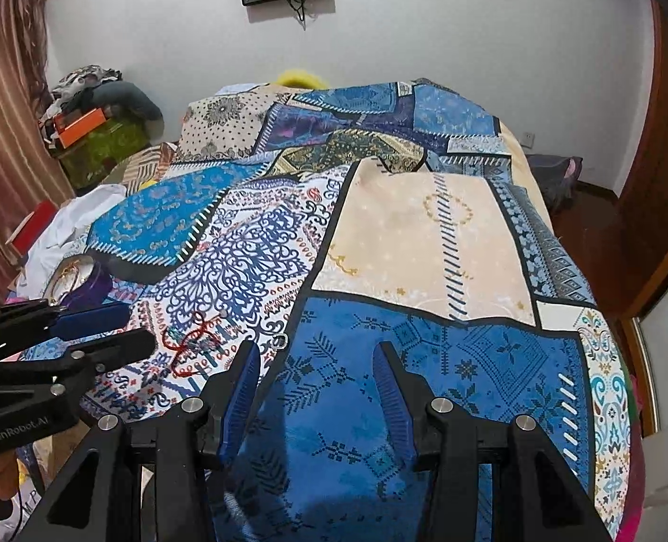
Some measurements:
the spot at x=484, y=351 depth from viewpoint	0.154 metres
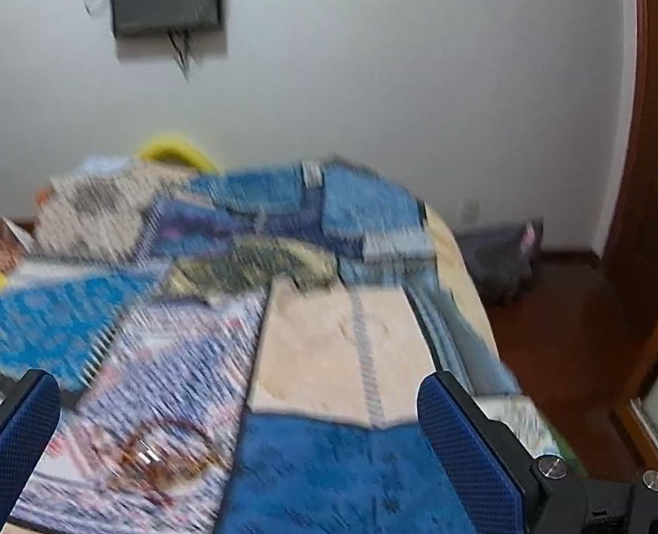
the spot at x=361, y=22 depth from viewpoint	1.370 metres
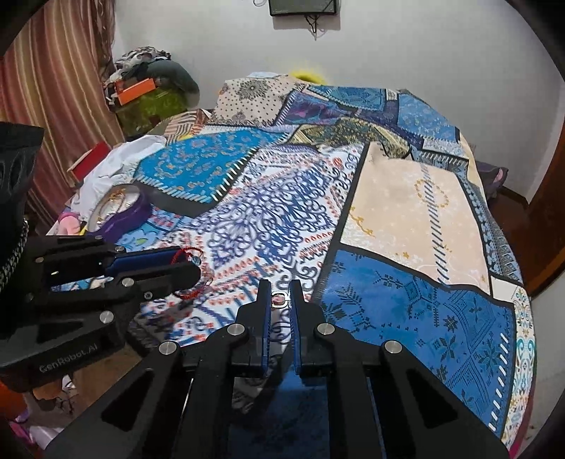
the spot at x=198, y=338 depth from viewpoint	0.114 metres
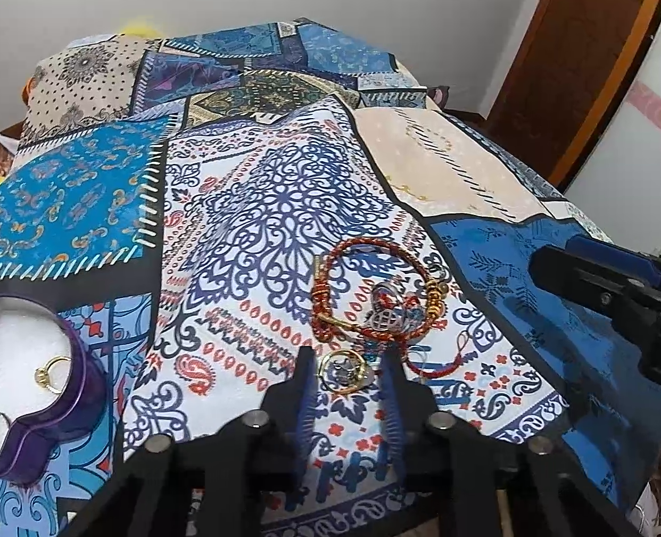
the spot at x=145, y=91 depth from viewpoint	0.430 metres
